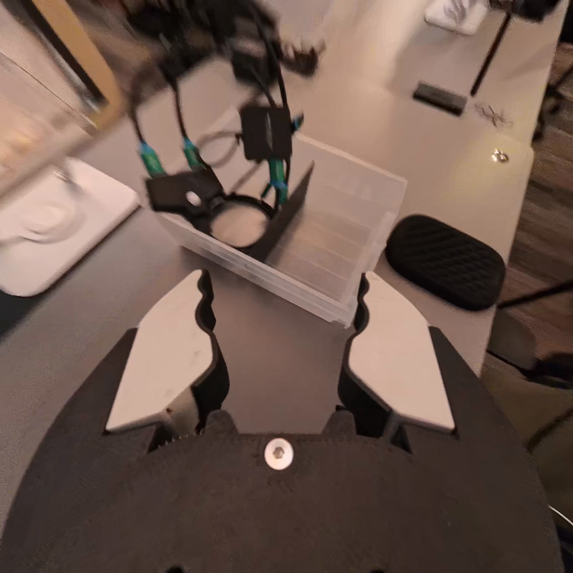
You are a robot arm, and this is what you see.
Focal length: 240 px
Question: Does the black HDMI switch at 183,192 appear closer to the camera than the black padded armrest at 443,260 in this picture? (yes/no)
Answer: Yes

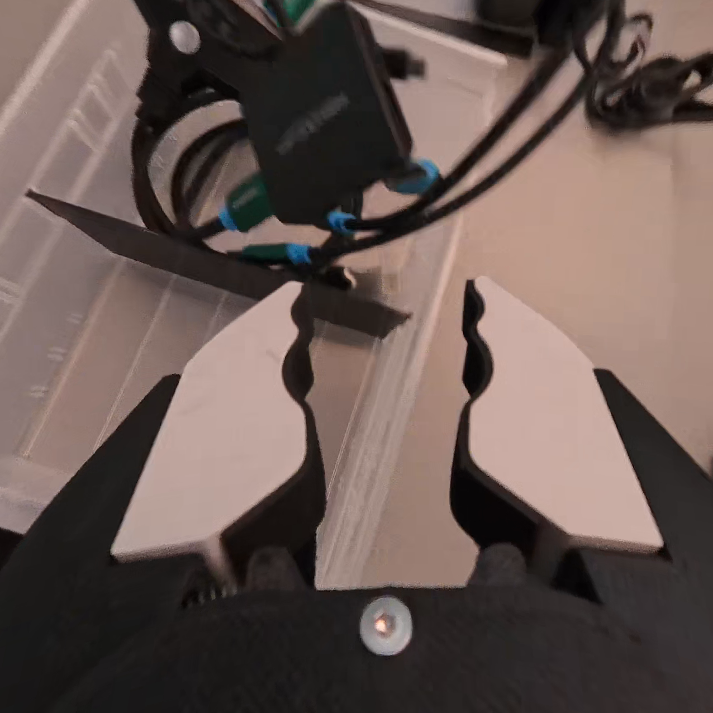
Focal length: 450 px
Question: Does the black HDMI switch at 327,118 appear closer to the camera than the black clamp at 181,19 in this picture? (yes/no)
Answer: Yes

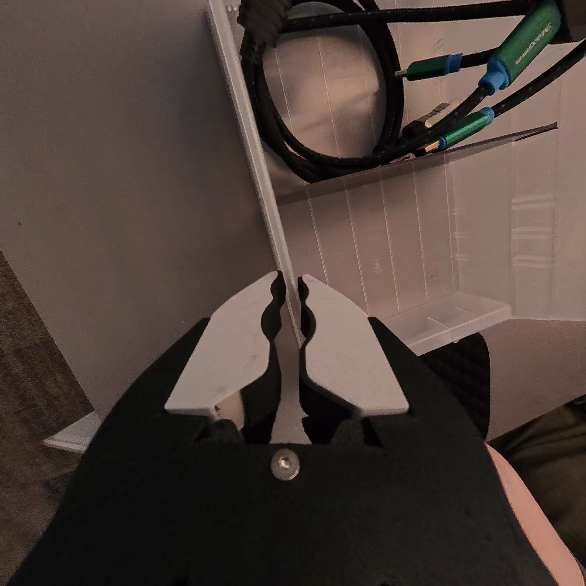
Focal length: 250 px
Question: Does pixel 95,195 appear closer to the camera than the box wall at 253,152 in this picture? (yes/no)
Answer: No

